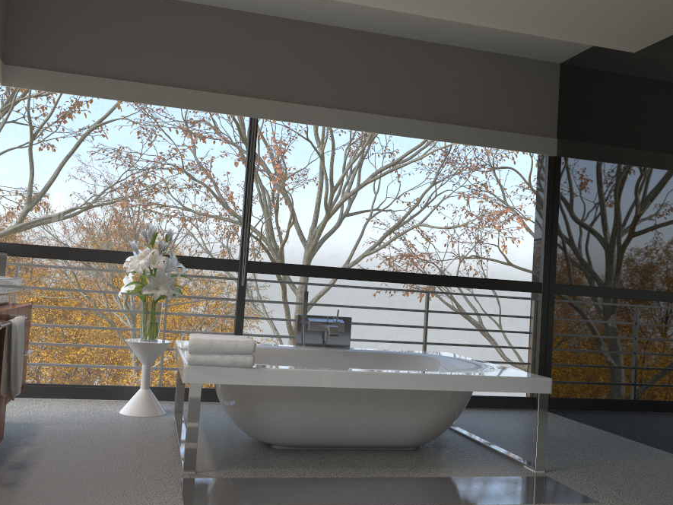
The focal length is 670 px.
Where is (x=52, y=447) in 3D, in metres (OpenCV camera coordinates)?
(-1.46, 1.00, 3.44)

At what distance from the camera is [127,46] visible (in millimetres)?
4953

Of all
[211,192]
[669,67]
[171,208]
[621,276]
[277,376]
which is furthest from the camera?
[211,192]

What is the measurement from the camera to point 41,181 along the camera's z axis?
22.4ft

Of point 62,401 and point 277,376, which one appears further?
point 62,401

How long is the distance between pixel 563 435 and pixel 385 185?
3.46 meters

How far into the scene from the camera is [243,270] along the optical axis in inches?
202

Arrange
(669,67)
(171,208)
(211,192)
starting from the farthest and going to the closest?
(211,192) > (171,208) > (669,67)

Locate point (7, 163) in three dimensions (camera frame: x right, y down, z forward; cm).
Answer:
(-341, -93, 693)

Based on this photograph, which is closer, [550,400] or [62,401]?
[62,401]

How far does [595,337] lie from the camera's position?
5.17 m

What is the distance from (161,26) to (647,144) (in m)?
3.63

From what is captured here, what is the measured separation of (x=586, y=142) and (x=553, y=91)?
68 cm

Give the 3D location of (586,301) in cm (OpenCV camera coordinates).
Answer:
(196, 38, 531)

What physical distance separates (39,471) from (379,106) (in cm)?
368

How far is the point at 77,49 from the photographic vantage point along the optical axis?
4.86 meters

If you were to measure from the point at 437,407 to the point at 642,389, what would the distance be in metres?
1.78

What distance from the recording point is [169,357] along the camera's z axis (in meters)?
35.2

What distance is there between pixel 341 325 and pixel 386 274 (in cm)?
89

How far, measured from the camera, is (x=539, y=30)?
15.4 ft

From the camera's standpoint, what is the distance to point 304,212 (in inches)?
277

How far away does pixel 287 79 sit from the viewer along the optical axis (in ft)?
17.3

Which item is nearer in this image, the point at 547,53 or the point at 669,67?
the point at 669,67
